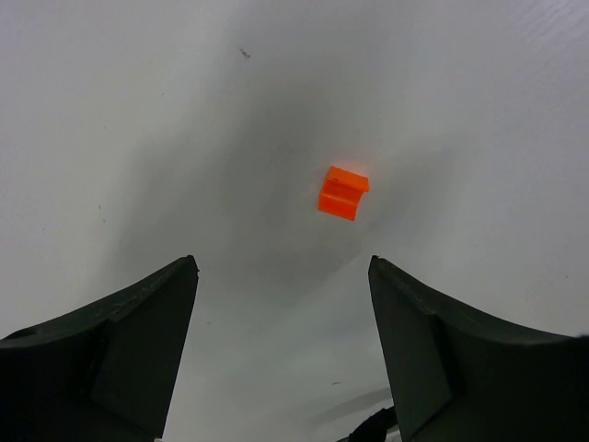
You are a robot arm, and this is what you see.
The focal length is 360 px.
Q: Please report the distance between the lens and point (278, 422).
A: approx. 26.6 cm
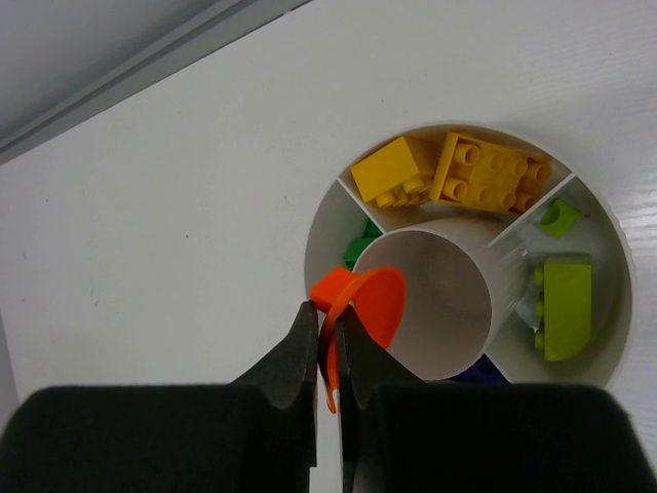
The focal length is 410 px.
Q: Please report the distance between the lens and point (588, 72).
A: approx. 21.5 cm
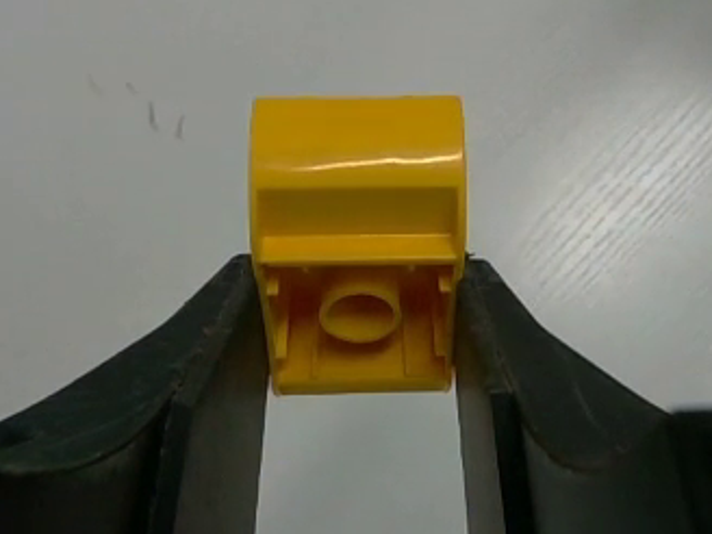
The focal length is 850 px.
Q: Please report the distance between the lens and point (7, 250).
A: approx. 45.9 cm
